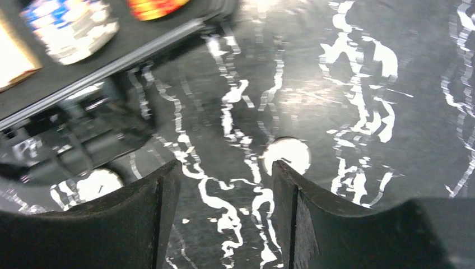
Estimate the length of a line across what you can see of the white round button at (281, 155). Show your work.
Real span ~ 4.0 cm
Opposite edges: (262, 156), (309, 155)
Span in the image = sqrt((309 - 262)**2 + (156 - 155)**2) = 47 px
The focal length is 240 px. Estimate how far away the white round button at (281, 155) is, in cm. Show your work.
Depth = focal length * real span / span in the image = 240 * 4.0 / 47 = 20.4 cm
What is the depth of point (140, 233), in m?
0.087
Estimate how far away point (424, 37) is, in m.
0.172
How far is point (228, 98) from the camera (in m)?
0.193
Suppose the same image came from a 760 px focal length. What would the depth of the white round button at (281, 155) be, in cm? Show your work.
Depth = focal length * real span / span in the image = 760 * 4.0 / 47 = 64.7 cm
